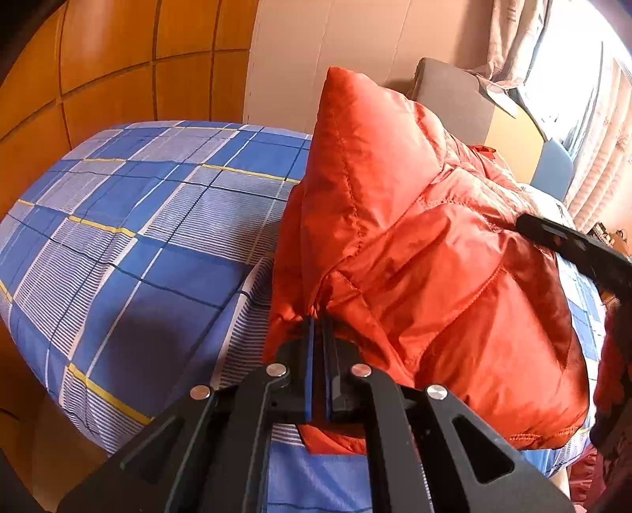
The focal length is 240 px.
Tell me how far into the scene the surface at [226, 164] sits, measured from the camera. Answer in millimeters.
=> 311 millimeters
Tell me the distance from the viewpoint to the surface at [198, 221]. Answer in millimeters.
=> 233 millimeters
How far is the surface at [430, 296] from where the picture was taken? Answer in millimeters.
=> 102 millimeters
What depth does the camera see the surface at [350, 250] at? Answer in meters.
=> 0.107 meters
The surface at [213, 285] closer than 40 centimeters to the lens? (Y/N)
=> Y
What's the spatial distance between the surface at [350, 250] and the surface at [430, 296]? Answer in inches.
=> 1.7 inches
